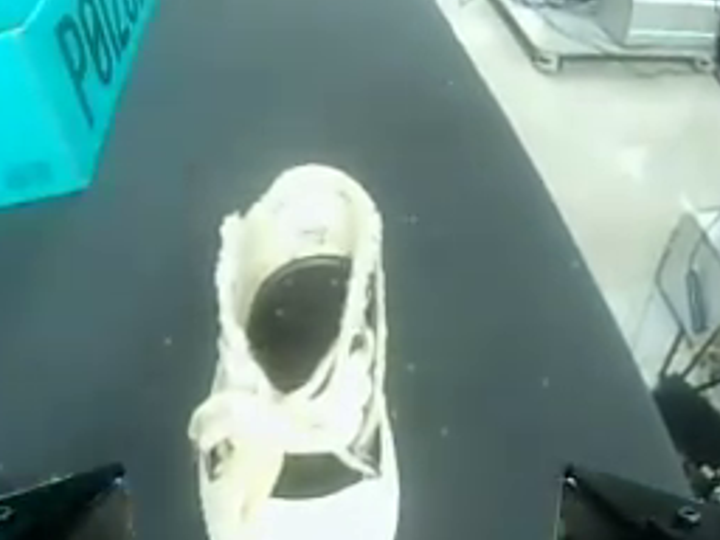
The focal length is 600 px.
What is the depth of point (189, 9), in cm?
67.4
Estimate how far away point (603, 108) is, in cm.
171.3
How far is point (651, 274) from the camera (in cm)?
129.5
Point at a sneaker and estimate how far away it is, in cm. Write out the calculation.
Location: (291, 431)
Edges: (209, 397), (381, 386)
Apparent size = sqrt((381 - 209)^2 + (397 - 386)^2) = 172 px
Physical size: about 7.4 cm
Distance from the camera = focal length * physical size / apparent size = 600 * 7.4 / 172 = 25.8 cm
